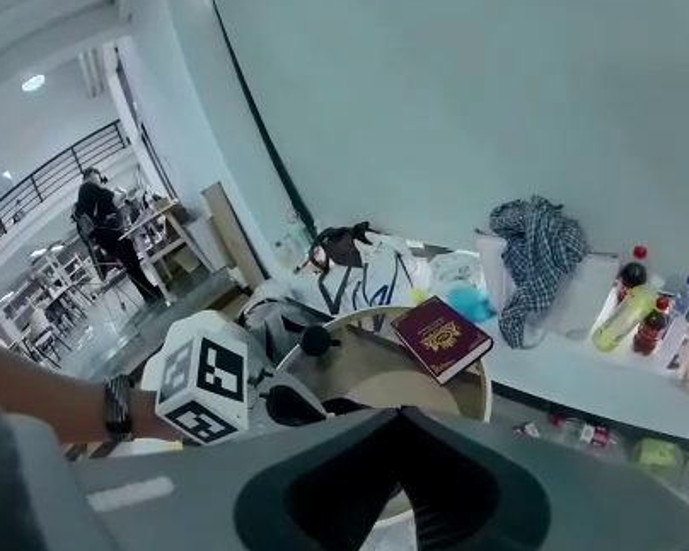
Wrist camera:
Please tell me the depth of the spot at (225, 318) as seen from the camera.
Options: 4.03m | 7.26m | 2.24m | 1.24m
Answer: 1.24m
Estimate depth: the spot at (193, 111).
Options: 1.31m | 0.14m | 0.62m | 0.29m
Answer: 1.31m
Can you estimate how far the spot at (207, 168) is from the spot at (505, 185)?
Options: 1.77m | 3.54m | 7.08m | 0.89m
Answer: 1.77m
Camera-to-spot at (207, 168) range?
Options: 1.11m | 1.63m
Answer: 1.63m
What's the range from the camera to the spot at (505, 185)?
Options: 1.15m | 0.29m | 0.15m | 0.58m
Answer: 0.58m
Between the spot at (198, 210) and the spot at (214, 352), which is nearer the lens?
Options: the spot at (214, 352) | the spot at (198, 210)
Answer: the spot at (214, 352)
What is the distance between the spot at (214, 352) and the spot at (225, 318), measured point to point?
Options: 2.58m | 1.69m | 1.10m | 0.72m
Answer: 1.10m
